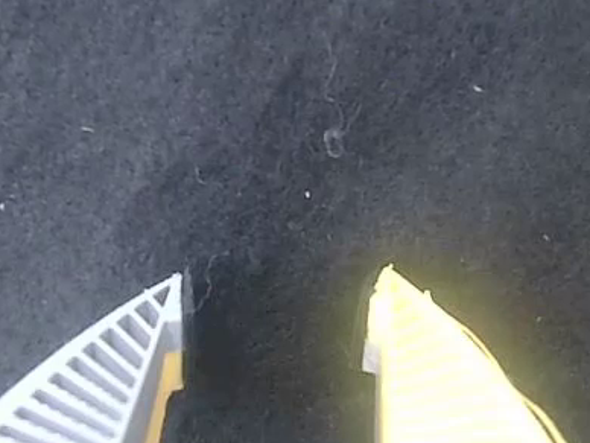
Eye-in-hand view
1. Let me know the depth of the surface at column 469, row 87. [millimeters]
142 millimetres.
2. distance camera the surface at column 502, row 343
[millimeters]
137 millimetres.
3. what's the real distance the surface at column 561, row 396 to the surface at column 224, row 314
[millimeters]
68 millimetres.
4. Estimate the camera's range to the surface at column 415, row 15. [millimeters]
144 millimetres.
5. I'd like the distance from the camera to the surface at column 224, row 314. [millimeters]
143 millimetres.
